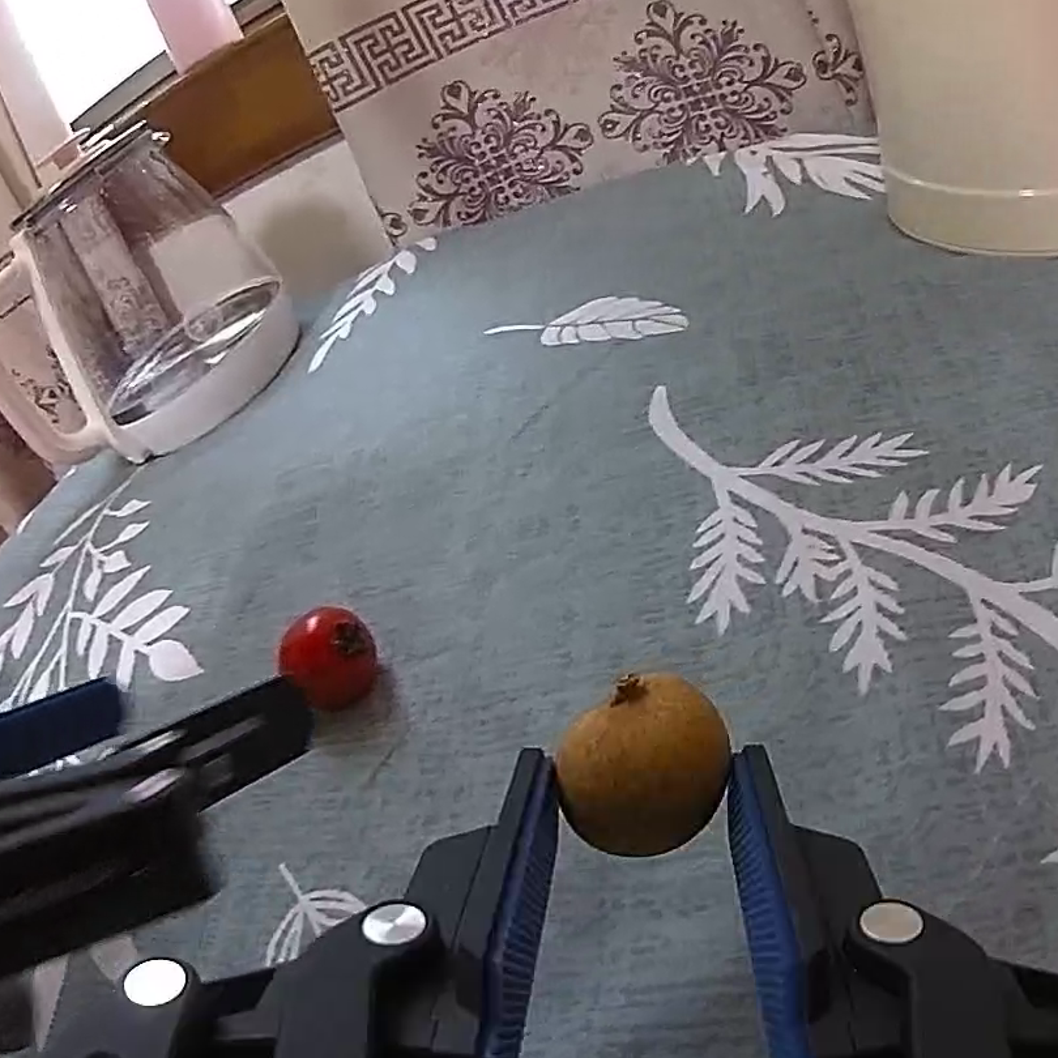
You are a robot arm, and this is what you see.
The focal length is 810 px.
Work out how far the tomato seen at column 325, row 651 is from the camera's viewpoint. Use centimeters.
Its depth is about 21.2 cm.
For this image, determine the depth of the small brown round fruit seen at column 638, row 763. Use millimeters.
Somewhere near 114 mm.
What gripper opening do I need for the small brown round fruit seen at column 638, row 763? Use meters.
About 0.028 m across.
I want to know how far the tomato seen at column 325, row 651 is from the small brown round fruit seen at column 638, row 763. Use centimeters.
They're about 13.2 cm apart.
